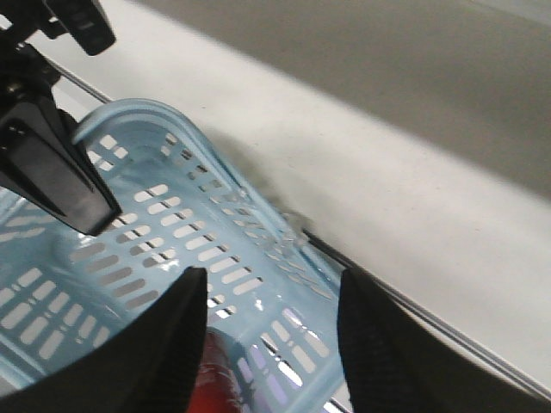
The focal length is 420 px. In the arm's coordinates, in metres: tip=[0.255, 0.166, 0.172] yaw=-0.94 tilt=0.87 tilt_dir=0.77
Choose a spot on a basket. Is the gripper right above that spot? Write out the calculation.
Basket: pixel (73, 287)
Spot straight below the gripper: (314, 378)
Error right in the picture ≈ -0.205 m
Error up in the picture ≈ 0.072 m
Picture right, in the arm's axes = (cos(yaw), sin(yaw)) = (cos(-0.94), sin(-0.94)) = (0.590, -0.808)
Picture up, in the arm's axes = (-sin(yaw), cos(yaw)) = (0.808, 0.590)
Move = error right × picture right + error up × picture up = -0.205 × (0.590, -0.808) + 0.072 × (0.808, 0.590) = (-0.063, 0.208) m
Target = tip + move = (0.255, 0.166) + (-0.063, 0.208) = (0.192, 0.374) m
Distance to move = √((-0.063)² + 0.208²) = 0.217 m
Lined up (within 0.02 m)? 0.217 ≥ 0.02, so no
